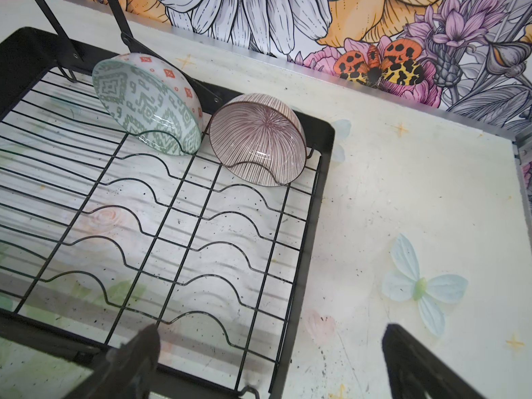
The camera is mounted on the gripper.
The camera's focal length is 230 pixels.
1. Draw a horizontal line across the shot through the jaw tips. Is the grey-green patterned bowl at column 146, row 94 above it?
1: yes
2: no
1
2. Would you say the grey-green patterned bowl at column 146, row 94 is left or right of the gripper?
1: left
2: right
1
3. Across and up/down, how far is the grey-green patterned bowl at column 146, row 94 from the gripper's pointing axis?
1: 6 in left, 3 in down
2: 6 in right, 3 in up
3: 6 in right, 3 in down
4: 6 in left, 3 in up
4
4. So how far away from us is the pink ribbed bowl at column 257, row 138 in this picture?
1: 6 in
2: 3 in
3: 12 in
3
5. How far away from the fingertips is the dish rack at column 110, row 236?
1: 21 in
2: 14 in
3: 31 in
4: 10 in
4
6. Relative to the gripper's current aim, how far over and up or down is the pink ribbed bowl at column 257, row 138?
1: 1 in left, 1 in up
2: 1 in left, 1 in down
1
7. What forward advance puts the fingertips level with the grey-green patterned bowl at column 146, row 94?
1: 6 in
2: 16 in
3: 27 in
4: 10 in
4
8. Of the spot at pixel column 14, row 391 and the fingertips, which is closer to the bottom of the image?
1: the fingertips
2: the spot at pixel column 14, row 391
2
